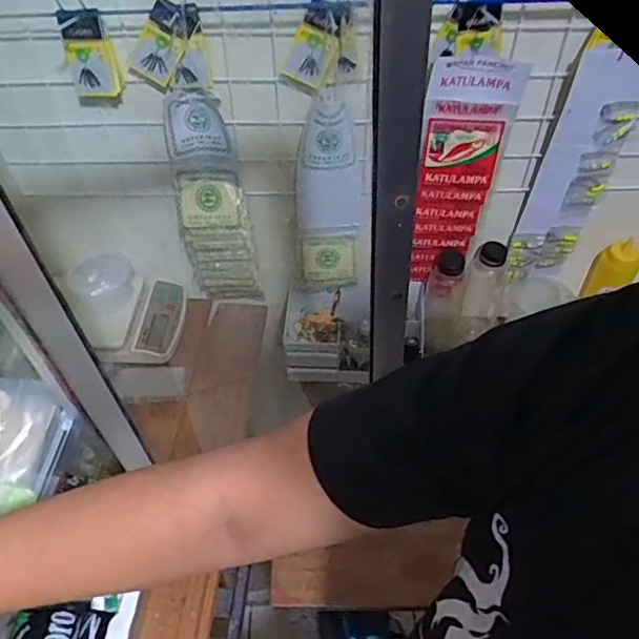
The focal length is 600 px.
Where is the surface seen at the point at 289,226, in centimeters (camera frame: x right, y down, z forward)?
(-4.6, -14.4, 92.2)

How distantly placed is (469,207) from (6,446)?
636 mm

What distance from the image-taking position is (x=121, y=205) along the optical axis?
89.3cm

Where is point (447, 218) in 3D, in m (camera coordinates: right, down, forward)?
(0.183, -0.146, 0.856)

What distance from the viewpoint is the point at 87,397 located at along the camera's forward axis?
0.51 metres

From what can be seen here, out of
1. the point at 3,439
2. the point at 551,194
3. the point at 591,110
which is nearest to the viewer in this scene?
the point at 3,439

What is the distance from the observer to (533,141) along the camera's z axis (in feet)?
2.53

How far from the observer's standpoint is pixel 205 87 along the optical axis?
2.428 ft

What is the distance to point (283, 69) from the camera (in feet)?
2.40

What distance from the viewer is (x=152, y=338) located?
0.93 metres

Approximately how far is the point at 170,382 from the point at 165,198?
277 millimetres

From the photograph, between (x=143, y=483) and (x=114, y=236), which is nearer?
(x=143, y=483)

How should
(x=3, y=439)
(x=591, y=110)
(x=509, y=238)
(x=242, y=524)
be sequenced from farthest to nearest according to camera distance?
(x=509, y=238) > (x=591, y=110) > (x=3, y=439) > (x=242, y=524)

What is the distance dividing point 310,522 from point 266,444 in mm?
54

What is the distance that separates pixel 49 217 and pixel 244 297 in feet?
1.06

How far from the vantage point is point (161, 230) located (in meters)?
0.93

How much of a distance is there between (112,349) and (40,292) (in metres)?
0.49

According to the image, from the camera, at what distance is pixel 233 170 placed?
834 mm

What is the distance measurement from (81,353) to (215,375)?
46.7cm

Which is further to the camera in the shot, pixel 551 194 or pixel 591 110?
pixel 551 194

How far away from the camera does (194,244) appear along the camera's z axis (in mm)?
886

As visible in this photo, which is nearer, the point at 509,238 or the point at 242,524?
the point at 242,524

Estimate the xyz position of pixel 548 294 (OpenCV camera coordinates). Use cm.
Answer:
(37.6, -4.1, 98.1)
